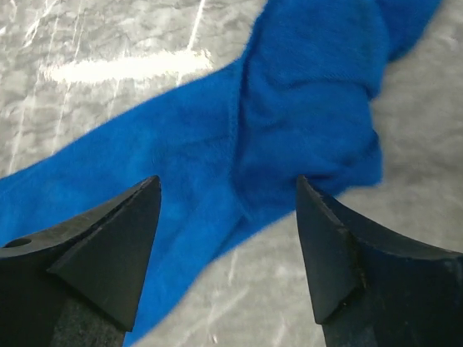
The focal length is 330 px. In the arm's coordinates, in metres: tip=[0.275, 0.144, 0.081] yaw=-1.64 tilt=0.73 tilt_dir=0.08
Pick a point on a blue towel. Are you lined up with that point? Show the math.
Blue towel: pixel (228, 139)
Going straight down, the gripper lands at: (240, 165)
Gap right in the image: about -0.010 m
Gap up in the image: about 0.013 m
Image right, in the arm's axes = (cos(yaw), sin(yaw)) = (cos(-1.64), sin(-1.64)) = (-0.069, -0.998)
Image up, in the arm's axes = (-sin(yaw), cos(yaw)) = (0.998, -0.069)
Move = gap right * image right + gap up * image up = -0.010 * (-0.069, -0.998) + 0.013 * (0.998, -0.069) = (0.014, 0.009) m
Target = tip + move = (0.275, 0.144) + (0.014, 0.009) = (0.289, 0.153) m
Distance to move = sqrt(0.014^2 + 0.009^2) = 0.017 m
Lined up (within 0.02 m)? 0.017 < 0.02, so yes
